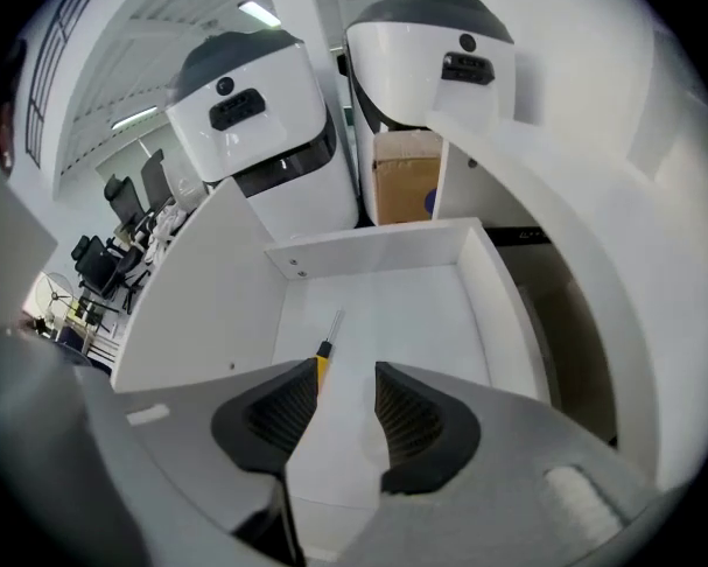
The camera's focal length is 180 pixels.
(1) Say whether the spot at x=329, y=182 is located less than 100 cm from the camera that shot this.
1: No 2: Yes
Solution: 2
(2) Out of the spot at x=489, y=368 and the spot at x=437, y=176, which is closer in?
1: the spot at x=437, y=176 2: the spot at x=489, y=368
Solution: 2
(3) Determine the distance from the spot at x=455, y=313 to the spot at x=437, y=176.
1: 22.7 cm 2: 49.0 cm
Solution: 1
(4) Which one is closer to the lens, the spot at x=395, y=335 or the spot at x=341, y=168, in this image?
1: the spot at x=341, y=168 2: the spot at x=395, y=335
Solution: 2
